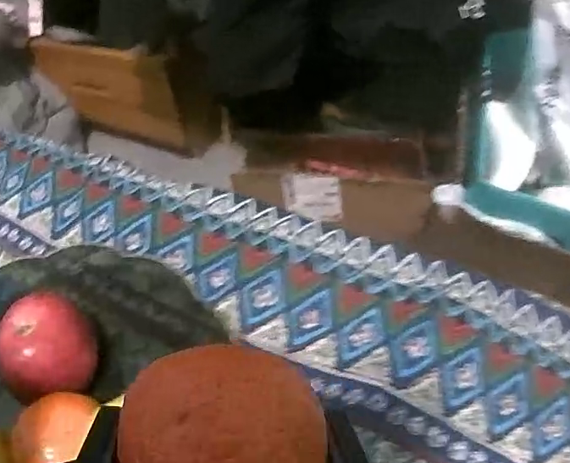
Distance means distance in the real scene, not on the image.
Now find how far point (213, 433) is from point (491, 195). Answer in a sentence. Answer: I get 39.5 centimeters.
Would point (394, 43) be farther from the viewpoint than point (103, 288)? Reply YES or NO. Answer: YES
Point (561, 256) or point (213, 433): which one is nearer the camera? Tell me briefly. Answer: Point (213, 433).
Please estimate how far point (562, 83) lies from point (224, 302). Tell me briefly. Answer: Just about 37.3 centimeters.
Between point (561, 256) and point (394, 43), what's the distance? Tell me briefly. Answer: Roughly 28.6 centimeters in a straight line.
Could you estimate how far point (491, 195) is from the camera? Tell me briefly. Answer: Approximately 42.4 centimeters.
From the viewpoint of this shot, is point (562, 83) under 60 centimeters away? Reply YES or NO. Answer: YES
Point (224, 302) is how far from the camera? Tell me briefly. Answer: Roughly 34.2 centimeters.
